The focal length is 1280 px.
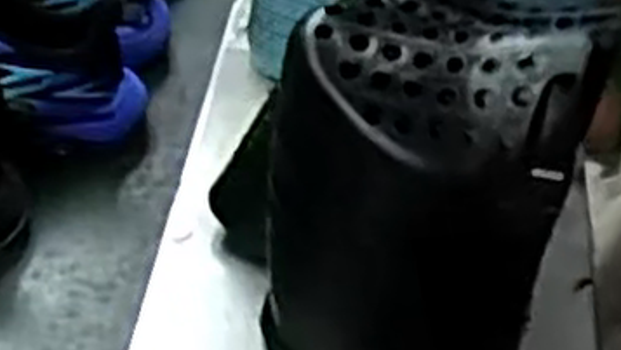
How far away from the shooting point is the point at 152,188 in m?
0.801

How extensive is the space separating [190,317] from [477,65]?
242 mm

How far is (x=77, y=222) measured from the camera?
0.771 meters

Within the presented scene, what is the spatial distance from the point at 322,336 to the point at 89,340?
14.6 centimetres

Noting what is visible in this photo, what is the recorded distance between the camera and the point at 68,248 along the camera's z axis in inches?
29.56

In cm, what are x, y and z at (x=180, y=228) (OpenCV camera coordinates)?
(-7.6, 3.1, 74.0)

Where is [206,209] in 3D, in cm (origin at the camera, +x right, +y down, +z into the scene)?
(-6.0, 2.0, 73.5)

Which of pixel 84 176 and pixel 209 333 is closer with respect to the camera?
pixel 209 333

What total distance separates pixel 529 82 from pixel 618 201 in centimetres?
53.2

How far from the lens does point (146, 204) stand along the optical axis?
792 mm

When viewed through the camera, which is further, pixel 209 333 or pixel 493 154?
pixel 209 333

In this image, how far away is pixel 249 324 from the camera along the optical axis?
0.686 m

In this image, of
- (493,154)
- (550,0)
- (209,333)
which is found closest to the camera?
(493,154)

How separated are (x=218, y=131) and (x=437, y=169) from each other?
33.1cm

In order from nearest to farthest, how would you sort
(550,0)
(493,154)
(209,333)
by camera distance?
(493,154)
(209,333)
(550,0)

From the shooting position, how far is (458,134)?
509 mm

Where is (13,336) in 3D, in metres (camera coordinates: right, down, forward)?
(-0.163, 0.089, 0.695)

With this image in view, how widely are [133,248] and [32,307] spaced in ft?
0.234

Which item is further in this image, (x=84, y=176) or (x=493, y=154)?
(x=84, y=176)

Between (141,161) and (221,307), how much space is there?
0.545 feet

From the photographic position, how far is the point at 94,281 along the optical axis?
72.9 cm

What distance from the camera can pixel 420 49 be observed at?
522mm

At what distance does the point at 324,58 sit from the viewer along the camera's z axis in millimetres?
517
